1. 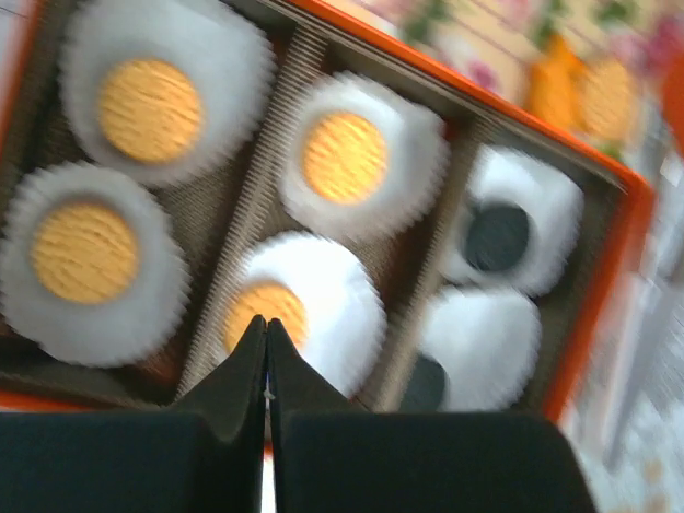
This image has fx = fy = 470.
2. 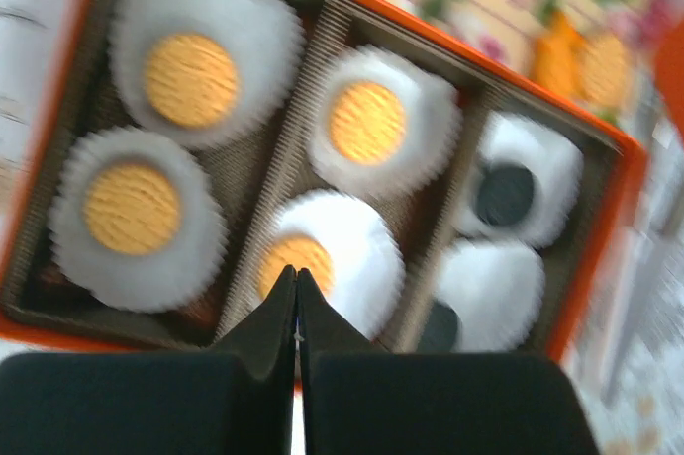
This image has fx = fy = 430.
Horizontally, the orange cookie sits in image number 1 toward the left.
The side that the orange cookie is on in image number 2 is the left.
